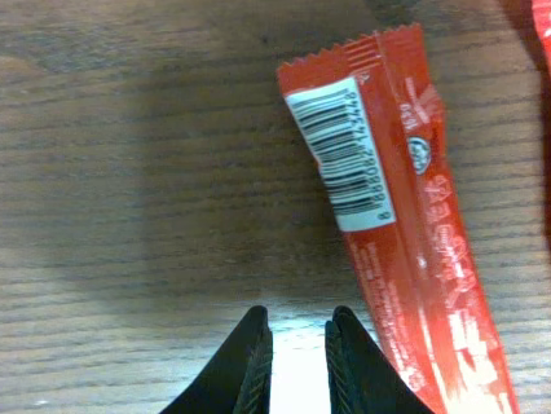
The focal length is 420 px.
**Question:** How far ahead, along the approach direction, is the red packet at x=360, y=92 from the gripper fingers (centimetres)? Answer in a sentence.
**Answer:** Along where the gripper points, the separation between its tips and the red packet at x=360, y=92 is 1.6 centimetres.

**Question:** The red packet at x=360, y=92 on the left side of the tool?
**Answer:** No

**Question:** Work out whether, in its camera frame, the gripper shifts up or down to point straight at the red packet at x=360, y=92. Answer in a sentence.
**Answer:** To face the red packet at x=360, y=92 head-on, the arm should shift in its camera frame up.

